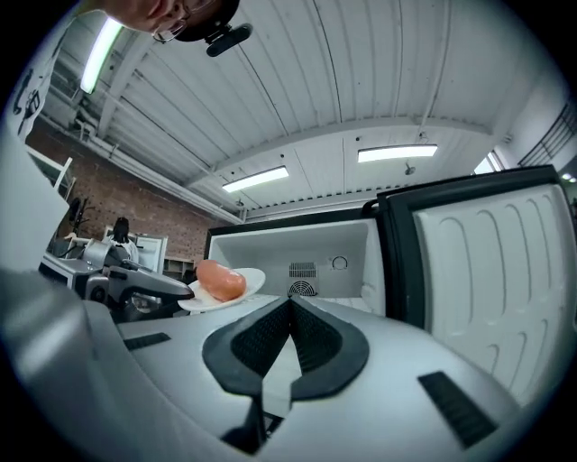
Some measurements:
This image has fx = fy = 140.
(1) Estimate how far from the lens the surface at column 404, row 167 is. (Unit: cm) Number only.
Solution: 208.6
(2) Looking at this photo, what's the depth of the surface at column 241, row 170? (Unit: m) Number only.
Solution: 2.341
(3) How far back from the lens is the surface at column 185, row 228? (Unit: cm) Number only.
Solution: 252.5
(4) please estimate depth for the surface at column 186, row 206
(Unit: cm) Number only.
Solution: 258.8
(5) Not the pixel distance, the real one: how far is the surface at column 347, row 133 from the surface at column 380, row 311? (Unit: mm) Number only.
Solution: 1896
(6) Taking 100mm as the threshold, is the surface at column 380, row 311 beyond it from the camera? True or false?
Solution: True.
